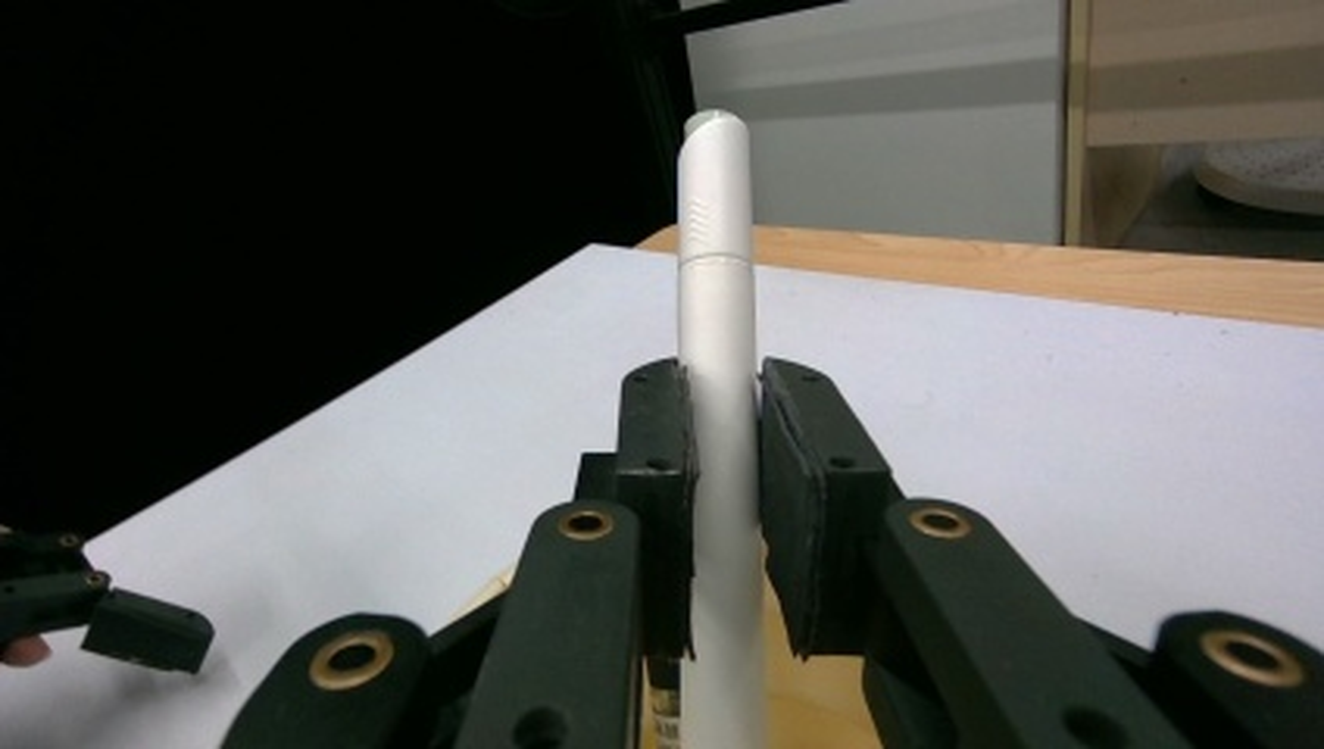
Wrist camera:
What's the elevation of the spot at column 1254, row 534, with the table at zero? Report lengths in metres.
0.000 meters
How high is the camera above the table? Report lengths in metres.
0.183 meters
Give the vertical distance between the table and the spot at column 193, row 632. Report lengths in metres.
0.021 meters
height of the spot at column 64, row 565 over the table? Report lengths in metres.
0.055 meters
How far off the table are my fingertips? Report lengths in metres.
0.119 meters
